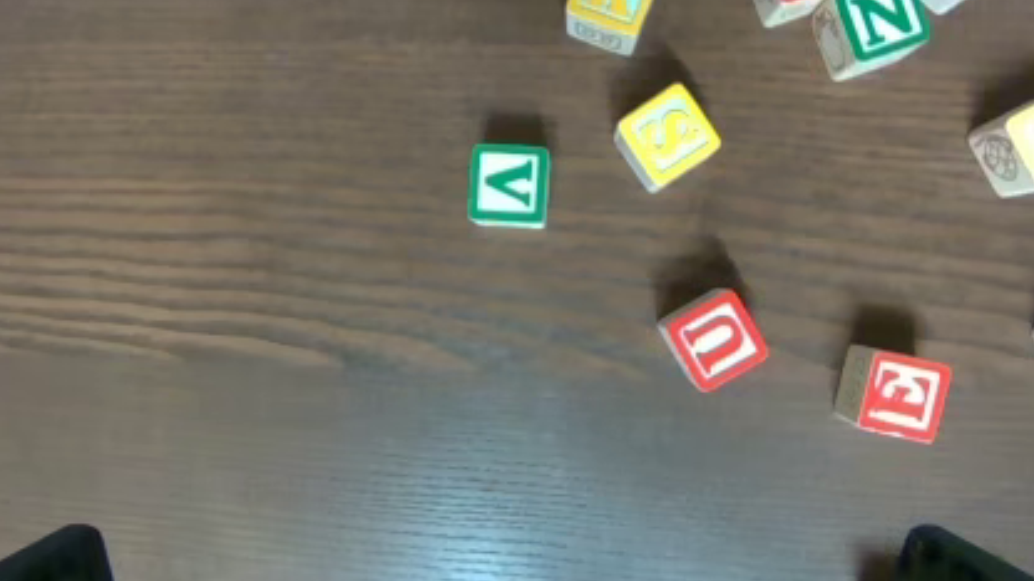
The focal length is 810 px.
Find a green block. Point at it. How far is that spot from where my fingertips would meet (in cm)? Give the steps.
Where the fingertips would meet: at (485, 574), depth ≈ 9.5 cm
Green block: at (513, 167), depth ≈ 31.7 cm
Forward = object depth - fingertip depth = 31.7 - 9.5 = 22.2 cm
Right of the fingertips ≈ 0.9 cm
Down from the fingertips ≈ -8.1 cm
Total distance = √(forward² + right² + down²) = √(22.2² + 0.9² + (-8.1)²) = 23.6 cm
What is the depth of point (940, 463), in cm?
33.2
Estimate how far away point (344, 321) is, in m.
0.356
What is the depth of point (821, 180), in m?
0.336
